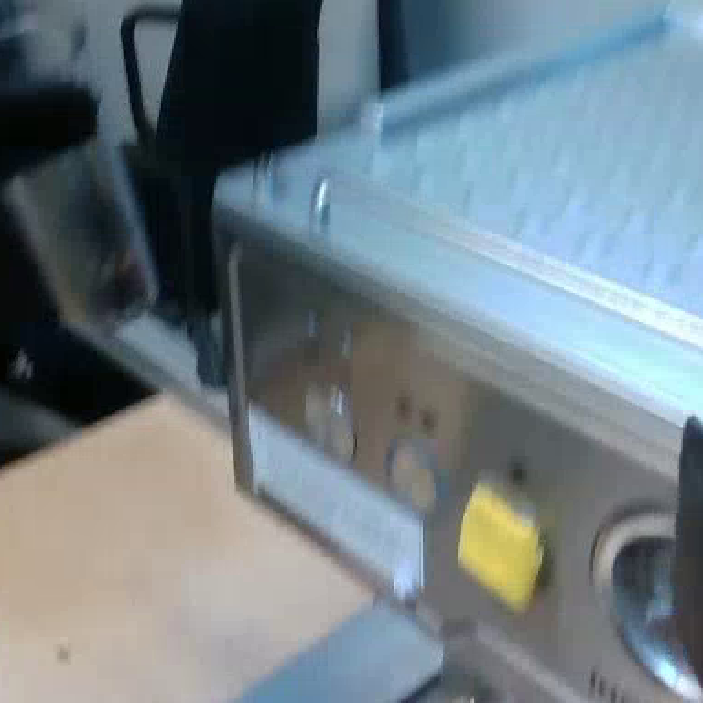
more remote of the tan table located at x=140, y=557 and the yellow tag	The tan table
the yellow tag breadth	0.8 inches
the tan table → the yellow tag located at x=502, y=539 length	17.3 inches
